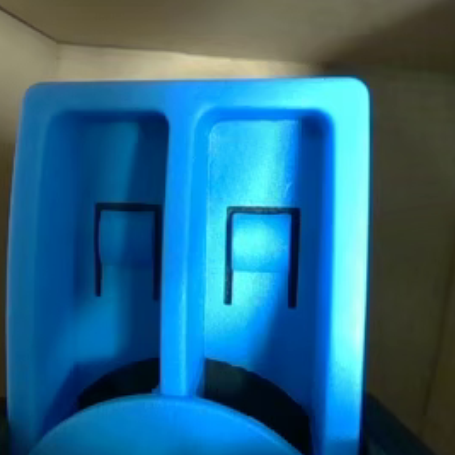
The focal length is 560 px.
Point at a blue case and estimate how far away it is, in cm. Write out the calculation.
Location: (190, 207)
Opposite edges: (7, 308), (363, 308)
Apparent span = 363 - 7 = 356 px
True span ≈ 4.9 cm
Distance from the camera = focal length × true span / apparent span = 560 × 4.9 / 356 = 7.7 cm
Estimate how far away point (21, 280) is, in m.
0.08
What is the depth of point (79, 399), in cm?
8.7
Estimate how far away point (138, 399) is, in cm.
7.4
